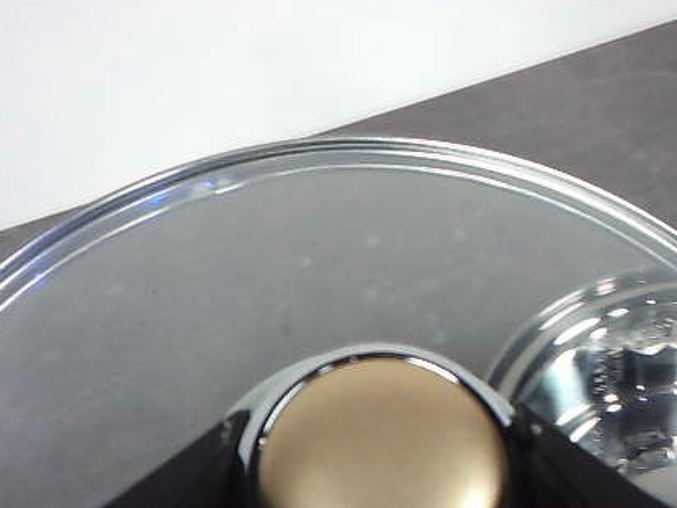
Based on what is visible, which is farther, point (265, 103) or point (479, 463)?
point (265, 103)

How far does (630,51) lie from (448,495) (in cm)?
83.5

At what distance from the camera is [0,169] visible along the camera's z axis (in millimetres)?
807

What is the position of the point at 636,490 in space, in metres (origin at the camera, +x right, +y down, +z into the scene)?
(0.039, 0.031, 0.095)

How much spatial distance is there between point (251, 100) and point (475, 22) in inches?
9.93

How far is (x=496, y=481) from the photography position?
105 millimetres

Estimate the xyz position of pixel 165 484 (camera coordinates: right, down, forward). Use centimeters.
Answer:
(-2.3, 3.1, 10.0)

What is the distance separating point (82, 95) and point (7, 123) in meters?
0.081

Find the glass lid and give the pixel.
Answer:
[337,265]

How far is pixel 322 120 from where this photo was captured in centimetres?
83.5

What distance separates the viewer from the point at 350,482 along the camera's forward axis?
0.105m

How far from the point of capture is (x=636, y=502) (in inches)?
3.59

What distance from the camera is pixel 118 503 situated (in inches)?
3.75

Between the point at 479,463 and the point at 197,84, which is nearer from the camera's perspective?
the point at 479,463

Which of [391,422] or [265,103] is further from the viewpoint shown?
[265,103]

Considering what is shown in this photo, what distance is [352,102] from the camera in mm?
828

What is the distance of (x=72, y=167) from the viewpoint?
819 millimetres

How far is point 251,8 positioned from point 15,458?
0.462 m
